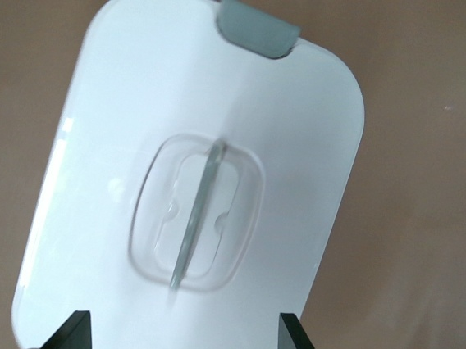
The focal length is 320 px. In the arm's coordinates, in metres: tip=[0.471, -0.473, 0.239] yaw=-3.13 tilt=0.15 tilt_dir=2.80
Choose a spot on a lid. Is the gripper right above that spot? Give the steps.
Lid: at (104, 163)
Spot straight below the gripper: (176, 258)
Error right in the picture: about -0.053 m
Error up in the picture: about 0.080 m
Picture right, in the arm's axes = (cos(yaw), sin(yaw)) = (cos(-3.13), sin(-3.13)) = (-1.000, -0.012)
Picture up, in the arm's axes = (-sin(yaw), cos(yaw)) = (0.012, -1.000)
Move = error right * picture right + error up * picture up = -0.053 * (-1.000, -0.012) + 0.080 * (0.012, -1.000) = (0.054, -0.079) m
New position = tip + move = (0.471, -0.473) + (0.054, -0.079) = (0.525, -0.552) m
Distance to move = sqrt(0.054^2 + (-0.079)^2) = 0.096 m
Lined up (within 0.02 m)? 0.096 >= 0.02, so no
